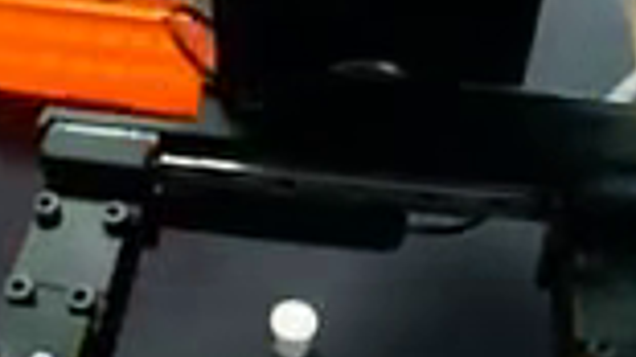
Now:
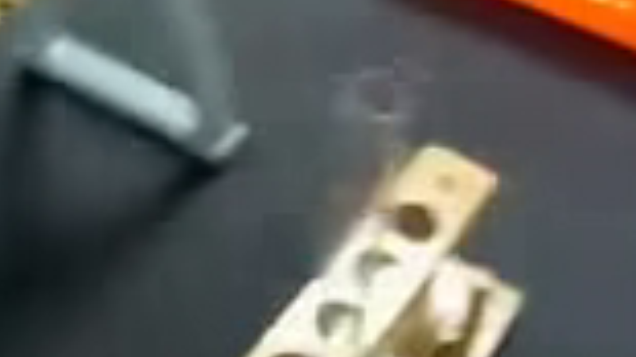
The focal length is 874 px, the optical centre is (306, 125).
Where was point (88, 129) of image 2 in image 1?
out of view
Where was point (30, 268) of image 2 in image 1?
out of view
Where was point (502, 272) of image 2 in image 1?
out of view
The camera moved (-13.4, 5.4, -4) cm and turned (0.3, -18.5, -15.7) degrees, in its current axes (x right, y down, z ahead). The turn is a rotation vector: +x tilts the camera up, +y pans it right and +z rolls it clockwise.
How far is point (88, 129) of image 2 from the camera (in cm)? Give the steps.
Match in image 1: out of view, so can't triangulate
Estimated depth ≈ 51.6 cm
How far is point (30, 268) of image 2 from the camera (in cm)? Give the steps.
Match in image 1: out of view, so can't triangulate
Estimated depth ≈ 44.4 cm
